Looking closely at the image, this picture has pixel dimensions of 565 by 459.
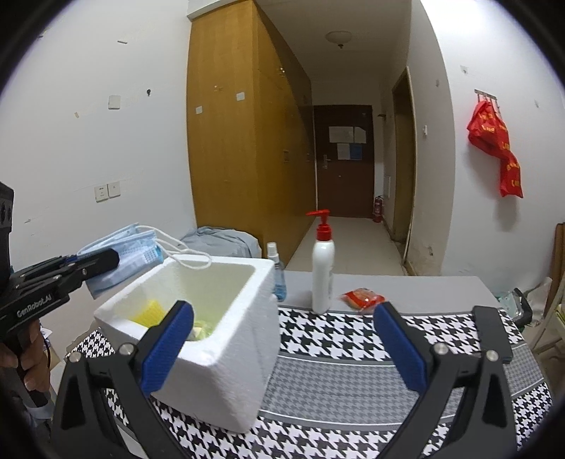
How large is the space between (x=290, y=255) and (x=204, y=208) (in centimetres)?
108.2

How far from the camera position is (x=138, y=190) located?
3.553 feet

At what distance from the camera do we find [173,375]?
0.470ft

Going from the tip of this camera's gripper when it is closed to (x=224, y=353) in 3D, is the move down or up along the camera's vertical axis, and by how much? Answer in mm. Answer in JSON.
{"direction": "down", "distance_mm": 47}

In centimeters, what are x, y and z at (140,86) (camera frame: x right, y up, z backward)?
(-91.0, 98.1, -88.0)

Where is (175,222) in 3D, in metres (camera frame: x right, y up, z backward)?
(-0.783, 0.130, -1.436)

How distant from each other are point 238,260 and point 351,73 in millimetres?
3816

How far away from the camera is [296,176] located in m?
2.42

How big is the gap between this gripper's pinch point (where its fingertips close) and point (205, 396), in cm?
12.3

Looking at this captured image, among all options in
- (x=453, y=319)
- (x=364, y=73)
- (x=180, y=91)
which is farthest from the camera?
(x=364, y=73)

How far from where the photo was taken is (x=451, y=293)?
392 mm

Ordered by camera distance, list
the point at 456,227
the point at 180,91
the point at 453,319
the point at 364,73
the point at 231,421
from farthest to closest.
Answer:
the point at 364,73 → the point at 180,91 → the point at 456,227 → the point at 453,319 → the point at 231,421

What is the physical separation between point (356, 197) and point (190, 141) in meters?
2.99

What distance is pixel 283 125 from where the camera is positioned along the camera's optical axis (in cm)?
183.6

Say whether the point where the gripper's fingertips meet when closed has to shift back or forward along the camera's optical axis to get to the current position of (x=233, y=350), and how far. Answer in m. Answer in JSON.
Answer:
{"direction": "forward", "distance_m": 0.024}

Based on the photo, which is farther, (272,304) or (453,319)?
(453,319)

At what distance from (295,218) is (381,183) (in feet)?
6.57

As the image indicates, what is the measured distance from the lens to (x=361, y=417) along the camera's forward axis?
19.2 centimetres

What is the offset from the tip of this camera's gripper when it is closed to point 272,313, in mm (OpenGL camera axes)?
(-14, -60, -145)

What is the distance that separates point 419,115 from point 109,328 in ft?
7.04

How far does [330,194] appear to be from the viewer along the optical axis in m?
3.76

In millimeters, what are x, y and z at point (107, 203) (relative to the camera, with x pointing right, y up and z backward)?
(-953, 202, -875)

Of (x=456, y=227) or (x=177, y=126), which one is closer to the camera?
(x=456, y=227)

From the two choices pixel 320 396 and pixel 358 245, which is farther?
pixel 358 245

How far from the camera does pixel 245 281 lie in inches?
11.07

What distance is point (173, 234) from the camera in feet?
4.68

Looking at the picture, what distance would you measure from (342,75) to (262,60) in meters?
2.42
